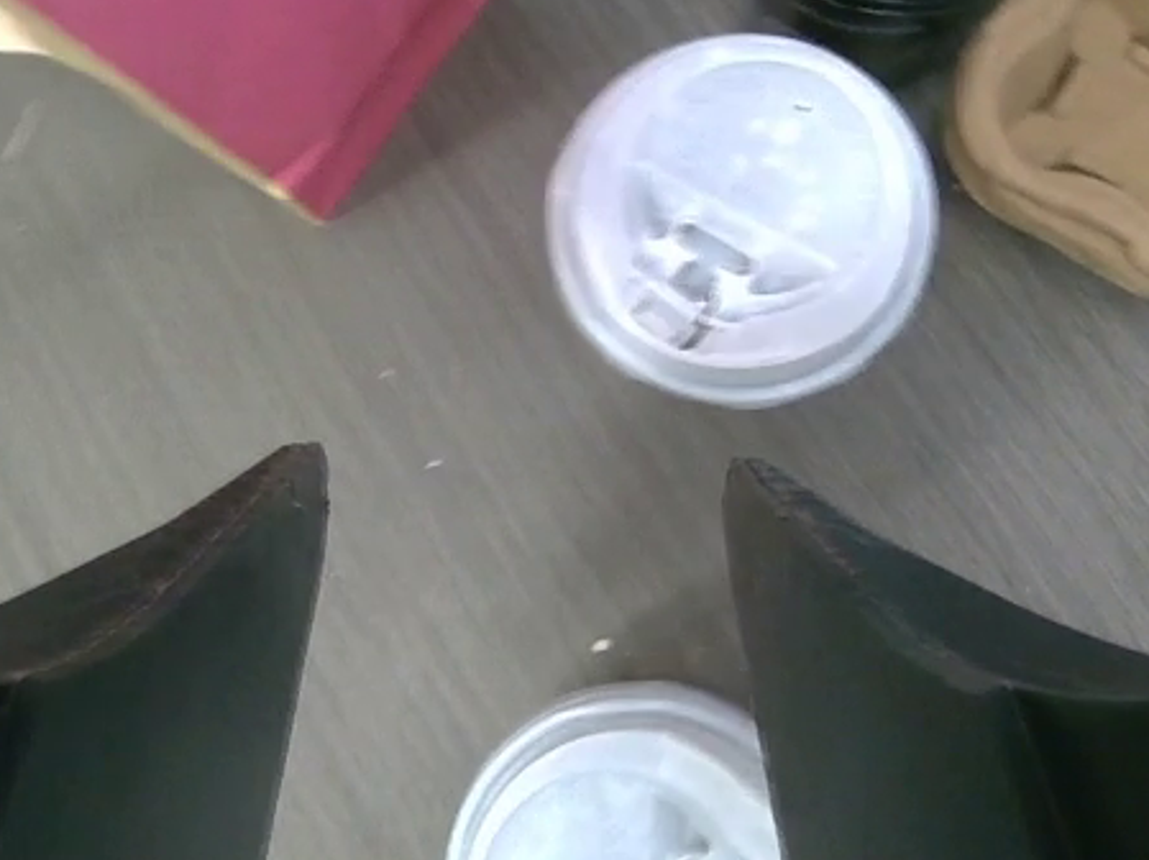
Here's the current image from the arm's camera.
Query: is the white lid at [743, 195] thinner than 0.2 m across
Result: yes
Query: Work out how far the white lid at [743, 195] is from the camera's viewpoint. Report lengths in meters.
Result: 0.234 m
